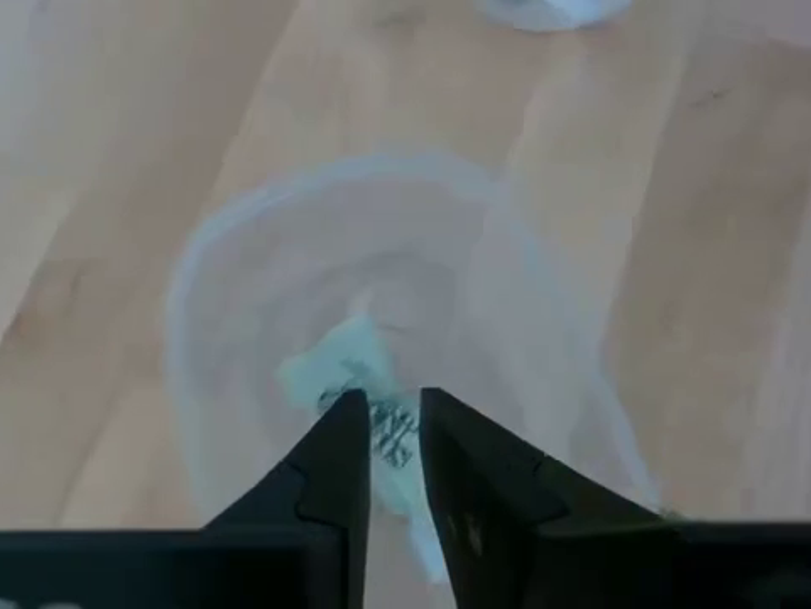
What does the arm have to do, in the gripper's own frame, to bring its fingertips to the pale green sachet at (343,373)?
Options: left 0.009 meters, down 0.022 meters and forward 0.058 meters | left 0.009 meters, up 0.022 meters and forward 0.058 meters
left 0.009 meters, down 0.022 meters and forward 0.058 meters
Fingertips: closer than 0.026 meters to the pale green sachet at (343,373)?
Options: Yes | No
No
